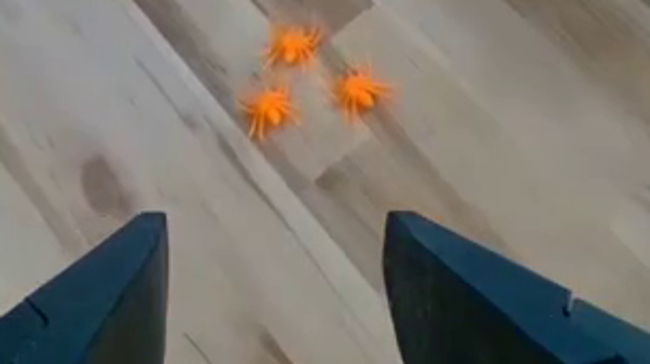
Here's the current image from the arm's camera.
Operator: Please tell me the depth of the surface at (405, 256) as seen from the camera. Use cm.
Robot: 10.0
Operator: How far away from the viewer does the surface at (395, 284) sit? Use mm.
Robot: 106
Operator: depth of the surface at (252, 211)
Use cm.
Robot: 30.3
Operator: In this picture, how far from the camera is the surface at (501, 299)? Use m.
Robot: 0.080
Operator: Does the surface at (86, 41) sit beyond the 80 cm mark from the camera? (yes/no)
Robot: no
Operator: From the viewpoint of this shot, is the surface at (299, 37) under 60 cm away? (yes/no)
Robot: yes
